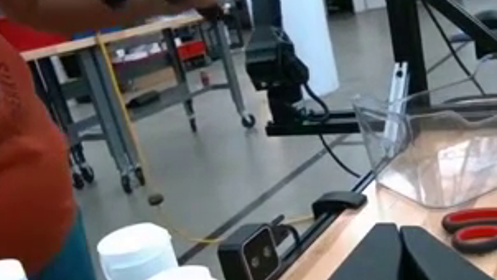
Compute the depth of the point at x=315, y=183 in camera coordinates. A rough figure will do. 266 centimetres
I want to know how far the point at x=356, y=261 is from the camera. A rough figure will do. 8 centimetres
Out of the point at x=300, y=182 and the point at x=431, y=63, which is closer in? the point at x=431, y=63
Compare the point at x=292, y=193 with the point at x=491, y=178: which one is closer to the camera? the point at x=491, y=178
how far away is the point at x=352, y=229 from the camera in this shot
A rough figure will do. 55 centimetres
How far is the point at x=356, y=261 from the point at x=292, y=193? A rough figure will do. 255 centimetres
